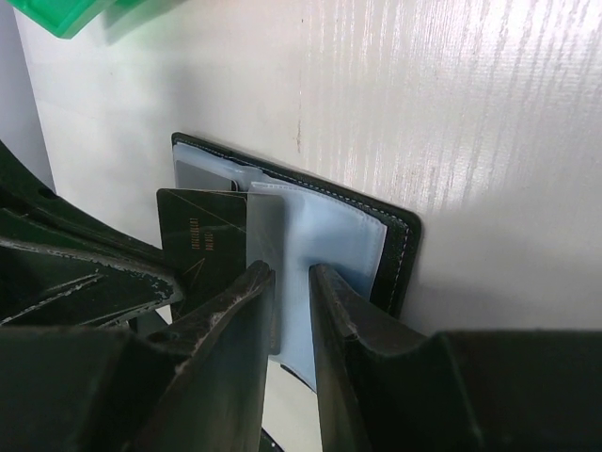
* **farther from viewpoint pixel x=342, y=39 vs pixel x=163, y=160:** pixel x=163, y=160
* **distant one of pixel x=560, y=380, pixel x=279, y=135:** pixel x=279, y=135
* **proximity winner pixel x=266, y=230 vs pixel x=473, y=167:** pixel x=473, y=167
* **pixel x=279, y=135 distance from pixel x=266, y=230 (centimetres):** 4
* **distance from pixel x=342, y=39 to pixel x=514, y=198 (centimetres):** 7
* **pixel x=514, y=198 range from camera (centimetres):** 9
